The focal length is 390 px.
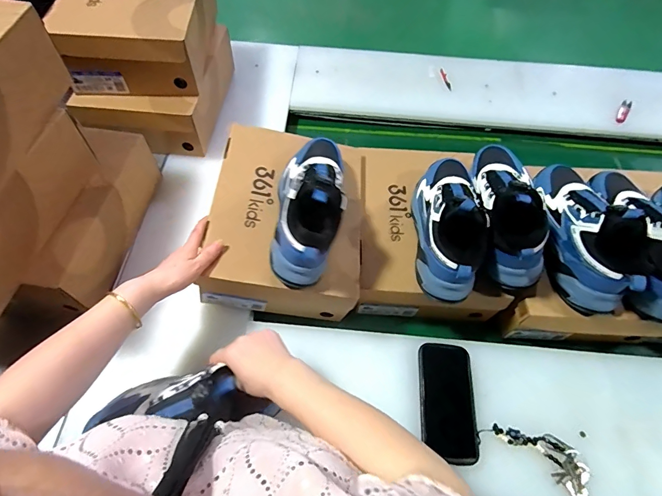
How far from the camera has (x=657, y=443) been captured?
62.6 centimetres

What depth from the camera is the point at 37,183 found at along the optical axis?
52.1 centimetres

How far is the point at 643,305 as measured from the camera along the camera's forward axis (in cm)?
60.8

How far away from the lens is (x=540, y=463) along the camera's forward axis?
0.589m

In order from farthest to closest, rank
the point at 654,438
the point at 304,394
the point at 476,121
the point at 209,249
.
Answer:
1. the point at 476,121
2. the point at 654,438
3. the point at 209,249
4. the point at 304,394

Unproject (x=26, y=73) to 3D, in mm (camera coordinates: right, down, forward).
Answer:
(-405, -232, 488)

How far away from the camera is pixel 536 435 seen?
60.9 centimetres

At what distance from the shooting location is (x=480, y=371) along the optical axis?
64.1 cm

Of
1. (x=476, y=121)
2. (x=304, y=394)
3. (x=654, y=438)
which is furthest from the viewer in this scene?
(x=476, y=121)

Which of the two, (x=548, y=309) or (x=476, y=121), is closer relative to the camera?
(x=548, y=309)

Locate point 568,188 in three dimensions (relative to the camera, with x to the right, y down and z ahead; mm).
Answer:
(400, -103, 668)

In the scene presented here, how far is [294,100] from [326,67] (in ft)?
0.452

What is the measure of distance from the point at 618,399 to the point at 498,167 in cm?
41.3

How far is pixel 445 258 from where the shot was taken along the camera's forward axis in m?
0.570

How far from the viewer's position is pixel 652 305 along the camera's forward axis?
23.62 inches

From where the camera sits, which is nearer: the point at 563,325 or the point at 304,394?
the point at 304,394

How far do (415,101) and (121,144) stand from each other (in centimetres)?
69.1

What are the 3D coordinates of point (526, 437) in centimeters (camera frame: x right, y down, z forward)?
(28.9, 28.0, 60.6)

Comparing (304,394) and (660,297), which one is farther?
(660,297)

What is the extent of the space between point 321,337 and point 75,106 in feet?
2.099

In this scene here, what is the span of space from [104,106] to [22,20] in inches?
10.96

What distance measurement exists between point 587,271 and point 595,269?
19 mm

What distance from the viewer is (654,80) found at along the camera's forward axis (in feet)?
3.507
